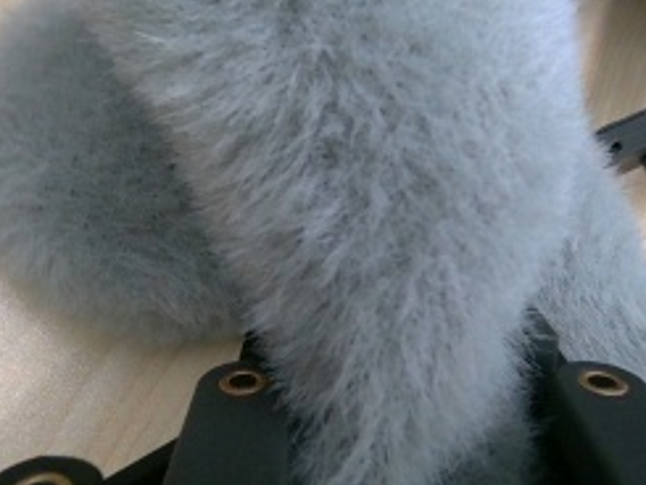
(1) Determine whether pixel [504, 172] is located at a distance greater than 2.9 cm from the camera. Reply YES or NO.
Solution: YES
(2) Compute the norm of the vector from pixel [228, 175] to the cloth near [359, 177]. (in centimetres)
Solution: 1.5 cm
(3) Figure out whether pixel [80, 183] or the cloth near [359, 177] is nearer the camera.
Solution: the cloth near [359, 177]
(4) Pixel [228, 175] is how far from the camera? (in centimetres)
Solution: 6.7 cm
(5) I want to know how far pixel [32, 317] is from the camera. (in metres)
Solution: 0.109 m
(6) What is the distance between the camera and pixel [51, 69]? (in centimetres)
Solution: 11.8 cm
